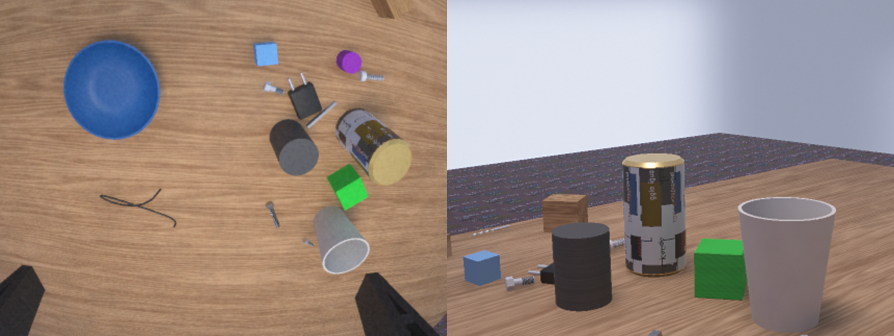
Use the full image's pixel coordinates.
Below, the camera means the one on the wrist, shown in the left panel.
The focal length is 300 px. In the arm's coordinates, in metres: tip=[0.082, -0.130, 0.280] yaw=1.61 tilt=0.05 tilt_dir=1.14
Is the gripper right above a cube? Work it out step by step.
Cube: at (265, 53)
Going straight down, the gripper lands at: (205, 70)
Offset right in the picture ≈ 0.075 m
Offset up in the picture ≈ 0.027 m
Picture right, in the arm's axes = (cos(yaw), sin(yaw)) = (cos(1.61), sin(1.61)) = (-0.039, 0.999)
Picture up, in the arm's axes = (-sin(yaw), cos(yaw)) = (-0.999, -0.039)
Move = offset right · picture right + offset up · picture up = 0.075 · (-0.039, 0.999) + 0.027 · (-0.999, -0.039) = (-0.030, 0.074) m
Target = tip + move = (0.082, -0.130) + (-0.030, 0.074) = (0.052, -0.056) m
Distance to move = √((-0.030)² + 0.074²) = 0.080 m
Lined up (within 0.02 m)? 0.080 ≥ 0.02, so no
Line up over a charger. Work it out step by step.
Charger: at (304, 98)
Going straight down, the gripper lands at: (205, 70)
Offset right in the picture ≈ 0.135 m
Offset up in the picture ≈ -0.035 m
Picture right, in the arm's axes = (cos(yaw), sin(yaw)) = (cos(1.61), sin(1.61)) = (-0.039, 0.999)
Picture up, in the arm's axes = (-sin(yaw), cos(yaw)) = (-0.999, -0.039)
Move = offset right · picture right + offset up · picture up = 0.135 · (-0.039, 0.999) + (-0.035) · (-0.999, -0.039) = (0.030, 0.136) m
Target = tip + move = (0.082, -0.130) + (0.030, 0.136) = (0.112, 0.006) m
Distance to move = √(0.030² + 0.136²) = 0.139 m
Lined up already (within 0.02 m)? 0.139 ≥ 0.02, so no
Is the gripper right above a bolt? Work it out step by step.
Bolt: at (272, 88)
Going straight down, the gripper lands at: (205, 70)
Offset right in the picture ≈ 0.089 m
Offset up in the picture ≈ -0.023 m
Picture right, in the arm's axes = (cos(yaw), sin(yaw)) = (cos(1.61), sin(1.61)) = (-0.039, 0.999)
Picture up, in the arm's axes = (-sin(yaw), cos(yaw)) = (-0.999, -0.039)
Move = offset right · picture right + offset up · picture up = 0.089 · (-0.039, 0.999) + (-0.023) · (-0.999, -0.039) = (0.020, 0.090) m
Target = tip + move = (0.082, -0.130) + (0.020, 0.090) = (0.102, -0.040) m
Distance to move = √(0.020² + 0.090²) = 0.092 m
Lined up (within 0.02 m)? 0.092 ≥ 0.02, so no
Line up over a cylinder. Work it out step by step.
Cylinder: at (293, 147)
Going straight down, the gripper lands at: (205, 70)
Offset right in the picture ≈ 0.109 m
Offset up in the picture ≈ -0.083 m
Picture right, in the arm's axes = (cos(yaw), sin(yaw)) = (cos(1.61), sin(1.61)) = (-0.039, 0.999)
Picture up, in the arm's axes = (-sin(yaw), cos(yaw)) = (-0.999, -0.039)
Move = offset right · picture right + offset up · picture up = 0.109 · (-0.039, 0.999) + (-0.083) · (-0.999, -0.039) = (0.079, 0.112) m
Target = tip + move = (0.082, -0.130) + (0.079, 0.112) = (0.161, -0.018) m
Distance to move = √(0.079² + 0.112²) = 0.137 m
Lined up already (within 0.02 m)? 0.137 ≥ 0.02, so no
